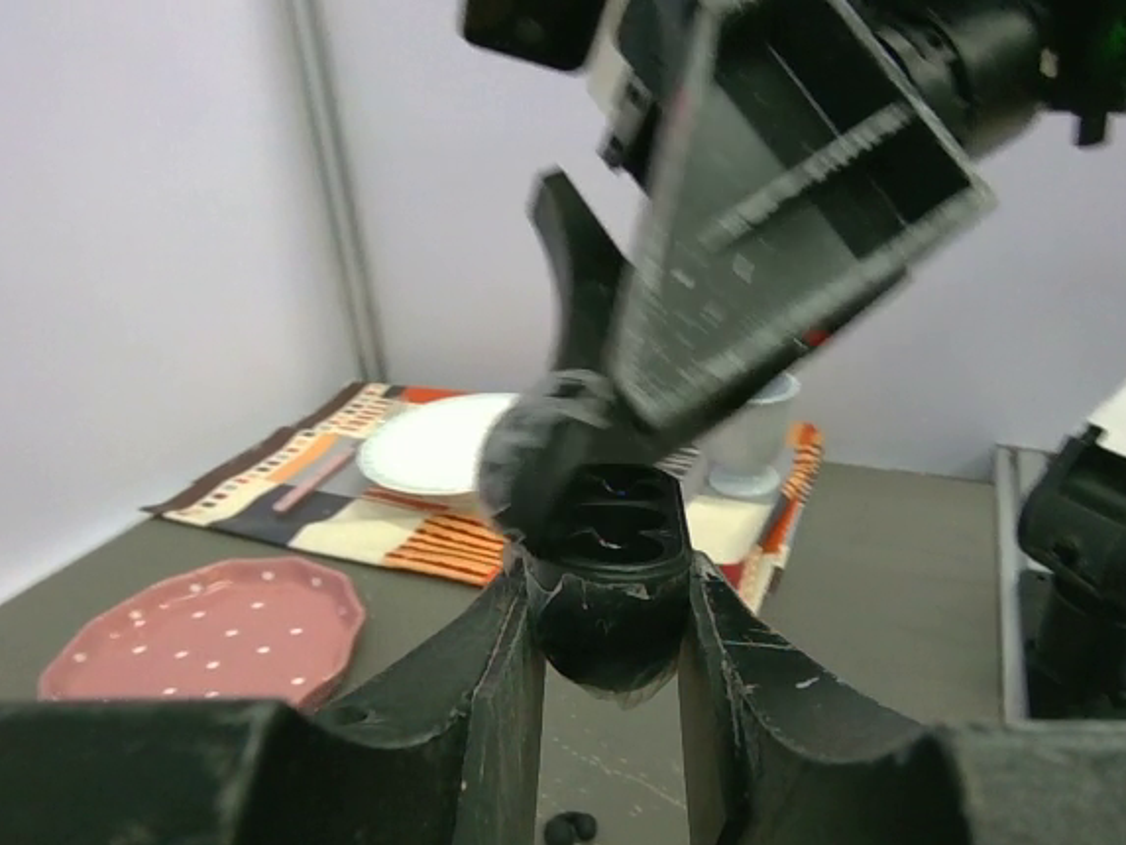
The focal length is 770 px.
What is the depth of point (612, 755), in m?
0.44
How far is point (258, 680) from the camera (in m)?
0.49
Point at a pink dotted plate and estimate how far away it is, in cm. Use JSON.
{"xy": [232, 627], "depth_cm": 53.7}
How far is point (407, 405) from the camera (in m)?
0.89
